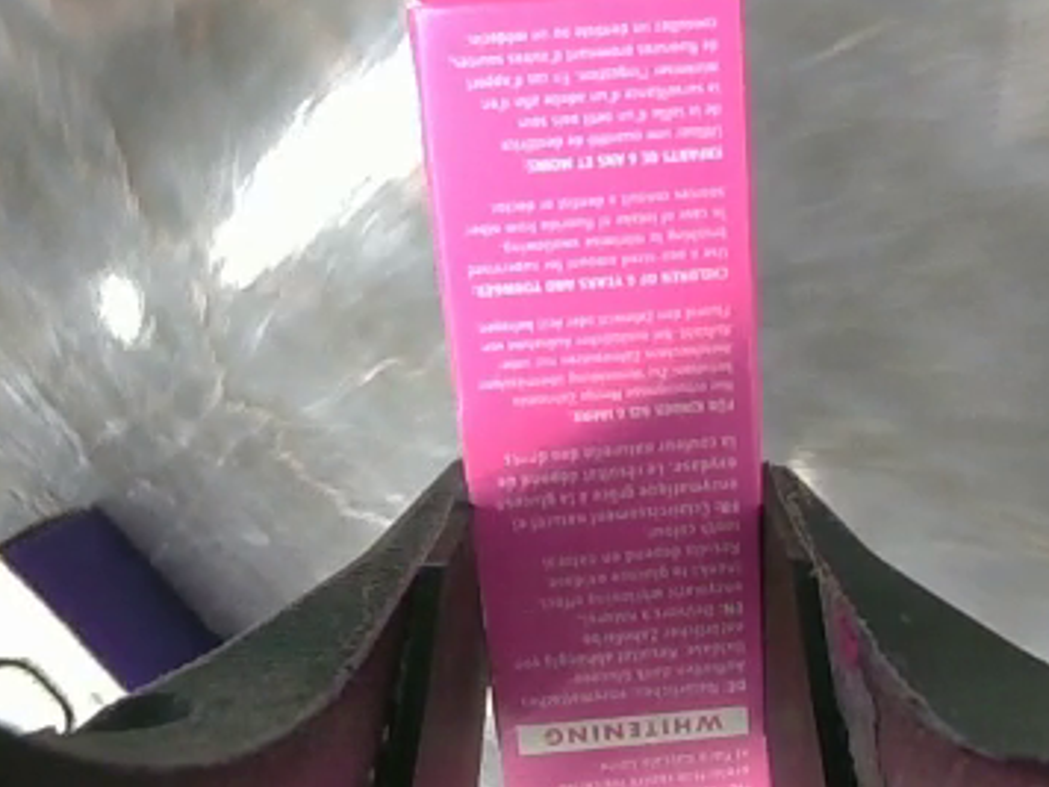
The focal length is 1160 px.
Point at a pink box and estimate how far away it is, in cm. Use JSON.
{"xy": [587, 358], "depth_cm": 12.6}
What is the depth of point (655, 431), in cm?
12.9
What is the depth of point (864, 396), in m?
0.246
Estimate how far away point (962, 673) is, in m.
0.082
